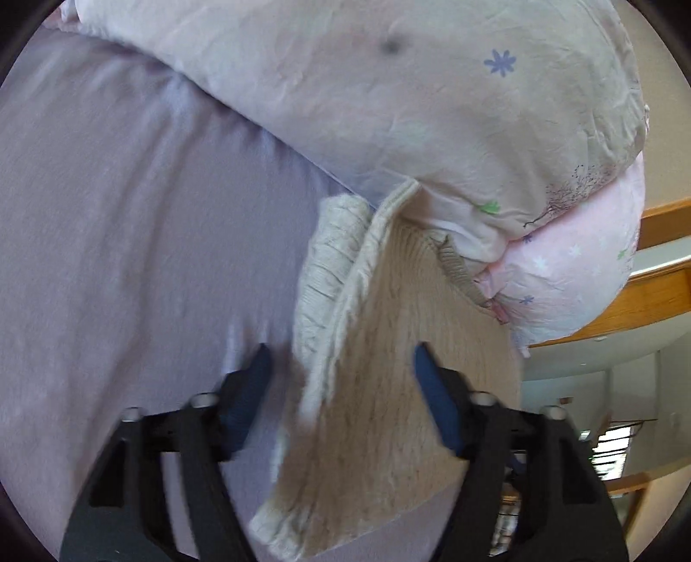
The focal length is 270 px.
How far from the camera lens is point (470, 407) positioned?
0.073m

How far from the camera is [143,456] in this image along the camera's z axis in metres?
0.045

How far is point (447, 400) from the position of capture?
0.080 m

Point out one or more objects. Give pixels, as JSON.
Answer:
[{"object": "cream sweater", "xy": [379, 389]}, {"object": "pillow", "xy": [388, 108]}]

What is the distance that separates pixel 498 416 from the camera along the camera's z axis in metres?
0.065

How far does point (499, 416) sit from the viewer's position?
66mm
